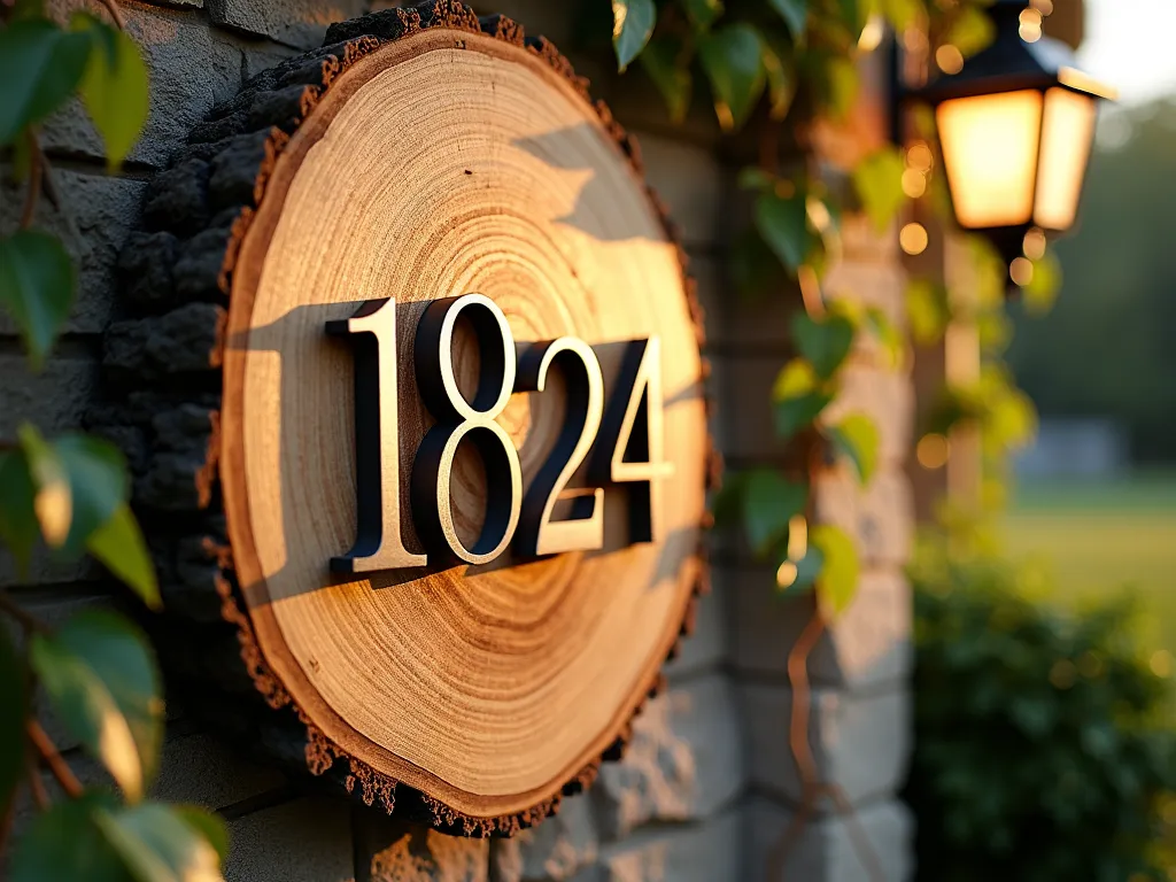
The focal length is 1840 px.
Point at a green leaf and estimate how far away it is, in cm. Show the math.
Pixel: (106, 693)
Edge pixels: (74, 618), (146, 787)
Apparent size = √((146 - 74)² + (787 - 618)²) = 184 px
Actual size ≈ 7.3 cm
Depth = focal length × actual size / apparent size = 1840 × 7.3 / 184 = 73.0 cm
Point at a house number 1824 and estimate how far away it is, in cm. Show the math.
Pixel: (492, 442)
Edge pixels: (355, 431), (662, 447)
Apparent size = √((662 - 355)² + (447 - 431)²) = 307 px
Actual size ≈ 15.9 cm
Depth = focal length × actual size / apparent size = 1840 × 15.9 / 307 = 95.3 cm
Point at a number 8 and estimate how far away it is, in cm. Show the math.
Pixel: (466, 426)
Edge pixels: (463, 296), (469, 562)
Apparent size = √((469 - 463)² + (562 - 296)²) = 266 px
Actual size ≈ 13.4 cm
Depth = focal length × actual size / apparent size = 1840 × 13.4 / 266 = 92.7 cm
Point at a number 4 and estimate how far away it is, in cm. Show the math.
Pixel: (636, 440)
Edge pixels: (636, 341), (636, 541)
Apparent size = 541 - 341 = 200 px
Actual size ≈ 11.4 cm
Depth = focal length × actual size / apparent size = 1840 × 11.4 / 200 = 104.9 cm
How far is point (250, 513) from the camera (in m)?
0.86
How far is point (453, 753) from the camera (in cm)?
95.0
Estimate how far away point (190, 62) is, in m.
0.93
